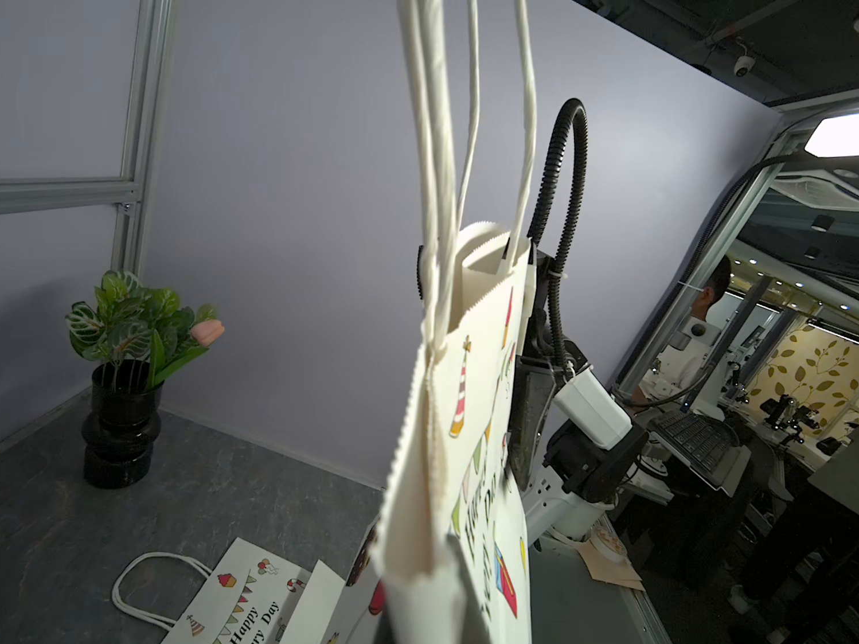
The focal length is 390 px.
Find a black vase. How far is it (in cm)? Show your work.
Location: (121, 428)
Edge pixels: (120, 487), (122, 362)
Apparent span = √((122 - 120)² + (487 - 362)²) = 125 px
Physical span ≈ 19.3 cm
Distance from the camera = focal length · physical span / apparent span = 390 · 19.3 / 125 = 60.2 cm
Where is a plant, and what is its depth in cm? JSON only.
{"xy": [136, 326], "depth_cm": 57.4}
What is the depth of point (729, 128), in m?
0.660
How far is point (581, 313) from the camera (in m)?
0.777
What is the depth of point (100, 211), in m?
0.661
